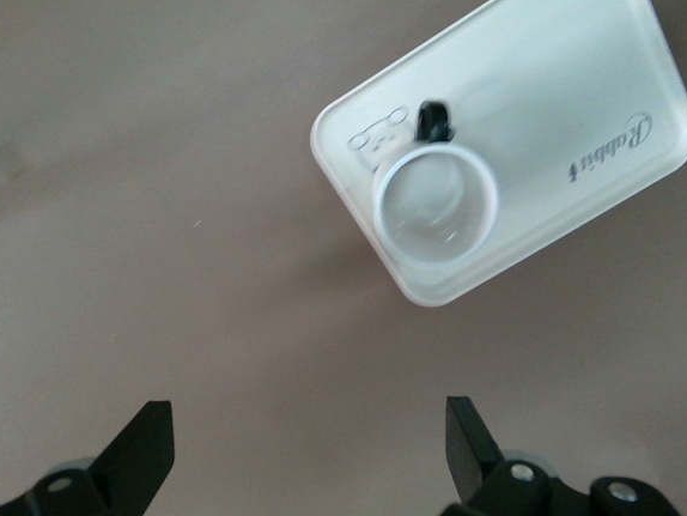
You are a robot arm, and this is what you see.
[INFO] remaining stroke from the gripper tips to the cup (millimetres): 280
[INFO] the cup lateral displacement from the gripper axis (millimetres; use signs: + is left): -98
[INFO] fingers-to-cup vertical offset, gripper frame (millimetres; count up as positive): 79
